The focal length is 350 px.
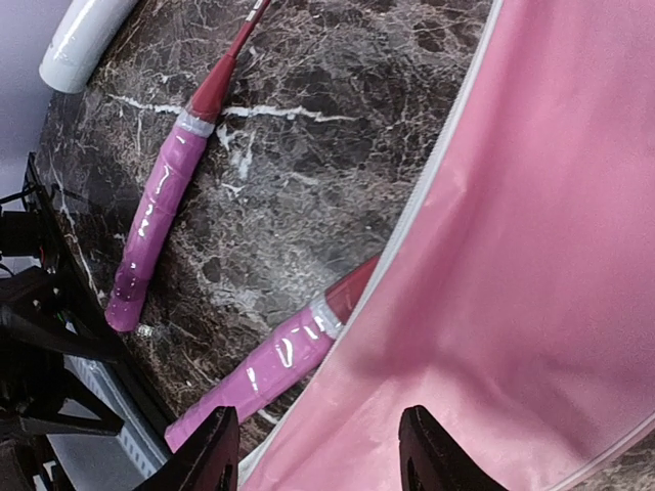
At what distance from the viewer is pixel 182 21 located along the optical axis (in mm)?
230

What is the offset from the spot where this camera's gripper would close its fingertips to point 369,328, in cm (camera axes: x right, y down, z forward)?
(1.8, -2.2, 3.0)

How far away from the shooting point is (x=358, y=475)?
0.466 feet

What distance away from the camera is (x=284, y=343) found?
0.498 feet

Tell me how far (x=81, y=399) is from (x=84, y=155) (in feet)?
0.836

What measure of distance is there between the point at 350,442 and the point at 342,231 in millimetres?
97

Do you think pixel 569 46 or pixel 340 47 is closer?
pixel 569 46

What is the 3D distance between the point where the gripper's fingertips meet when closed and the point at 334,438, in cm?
5.8

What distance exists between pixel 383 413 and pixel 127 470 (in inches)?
13.16

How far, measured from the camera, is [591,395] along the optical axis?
0.096 meters

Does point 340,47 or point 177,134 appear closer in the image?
point 340,47

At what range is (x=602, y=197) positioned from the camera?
0.094 metres

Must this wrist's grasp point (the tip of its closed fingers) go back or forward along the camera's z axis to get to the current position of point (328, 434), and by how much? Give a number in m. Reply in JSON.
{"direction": "forward", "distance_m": 0.046}

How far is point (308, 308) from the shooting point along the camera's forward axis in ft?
0.488

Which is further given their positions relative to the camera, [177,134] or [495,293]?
[177,134]

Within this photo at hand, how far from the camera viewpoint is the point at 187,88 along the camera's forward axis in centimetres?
22.1

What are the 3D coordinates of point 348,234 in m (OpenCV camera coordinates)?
(0.014, -0.005, 0.160)

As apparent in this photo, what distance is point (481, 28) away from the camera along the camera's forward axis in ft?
0.405

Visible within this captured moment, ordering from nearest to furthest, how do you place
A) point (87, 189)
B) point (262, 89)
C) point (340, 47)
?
point (340, 47)
point (262, 89)
point (87, 189)

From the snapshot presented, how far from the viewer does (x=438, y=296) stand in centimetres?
12.2

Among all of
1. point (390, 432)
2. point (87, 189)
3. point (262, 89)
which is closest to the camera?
point (390, 432)

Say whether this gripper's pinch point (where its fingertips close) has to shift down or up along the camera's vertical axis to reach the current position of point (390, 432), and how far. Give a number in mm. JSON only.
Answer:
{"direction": "down", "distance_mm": 28}

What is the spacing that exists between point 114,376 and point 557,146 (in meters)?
0.375

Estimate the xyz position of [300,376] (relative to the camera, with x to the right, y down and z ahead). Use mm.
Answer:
(-8, 60, 154)

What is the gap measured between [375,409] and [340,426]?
17 millimetres

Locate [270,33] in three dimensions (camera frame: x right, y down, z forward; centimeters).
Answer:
(-2.8, -12.8, 18.3)

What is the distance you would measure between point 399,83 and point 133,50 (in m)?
0.273
